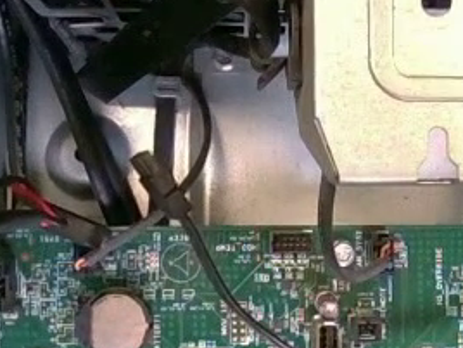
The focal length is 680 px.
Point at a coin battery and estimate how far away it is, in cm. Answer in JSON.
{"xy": [114, 321], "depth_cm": 20.8}
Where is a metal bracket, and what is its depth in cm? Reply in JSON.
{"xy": [436, 21], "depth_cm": 13.2}
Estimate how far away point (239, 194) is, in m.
0.229
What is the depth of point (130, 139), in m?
0.234
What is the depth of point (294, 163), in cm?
23.0
